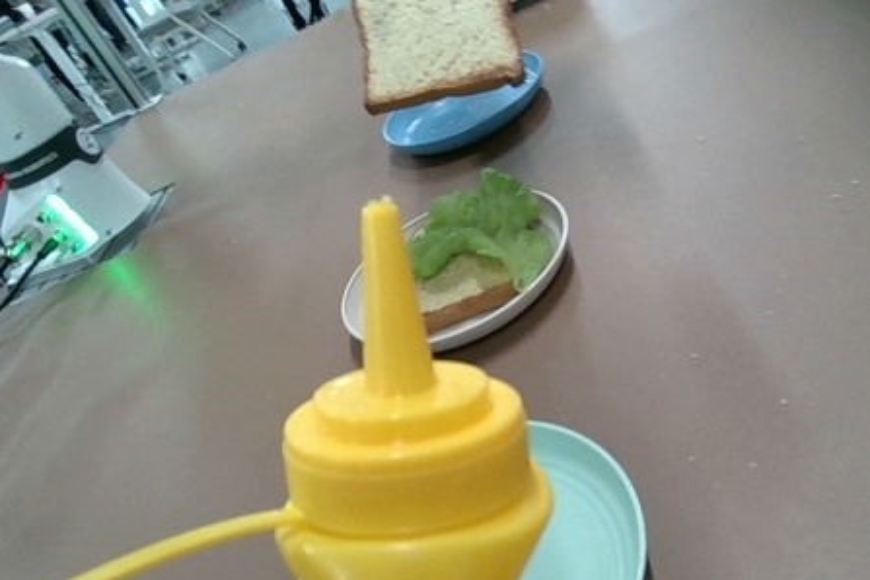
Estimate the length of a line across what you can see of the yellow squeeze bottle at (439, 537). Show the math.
Actual span: about 3.7 cm
Endpoints: (288, 486), (524, 567)
Span in pixels = sqrt((524 - 288)^2 + (567 - 486)^2) = 250 px
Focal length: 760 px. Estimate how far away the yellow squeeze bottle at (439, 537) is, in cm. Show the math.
Distance from the camera = focal length * actual span / span in pixels = 760 * 3.7 / 250 = 11.2 cm
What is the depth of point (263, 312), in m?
0.728
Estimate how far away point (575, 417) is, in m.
0.471
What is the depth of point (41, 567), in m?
0.570
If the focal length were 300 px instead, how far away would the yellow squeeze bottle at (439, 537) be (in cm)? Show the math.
Distance from the camera = focal length * actual span / span in pixels = 300 * 3.7 / 250 = 4.4 cm
